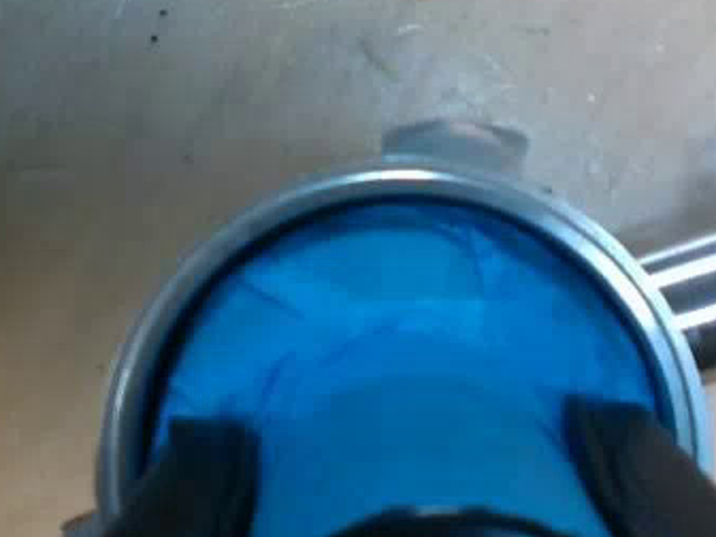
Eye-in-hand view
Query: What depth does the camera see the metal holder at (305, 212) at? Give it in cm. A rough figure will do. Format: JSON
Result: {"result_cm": 12}
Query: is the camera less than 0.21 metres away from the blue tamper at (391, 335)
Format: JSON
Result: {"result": true}
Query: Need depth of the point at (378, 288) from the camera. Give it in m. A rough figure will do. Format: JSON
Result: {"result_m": 0.12}
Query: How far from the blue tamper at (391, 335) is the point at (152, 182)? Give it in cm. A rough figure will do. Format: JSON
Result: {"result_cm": 4}
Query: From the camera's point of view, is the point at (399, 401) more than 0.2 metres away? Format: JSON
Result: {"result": false}
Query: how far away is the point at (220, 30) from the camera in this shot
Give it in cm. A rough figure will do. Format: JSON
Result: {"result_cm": 14}
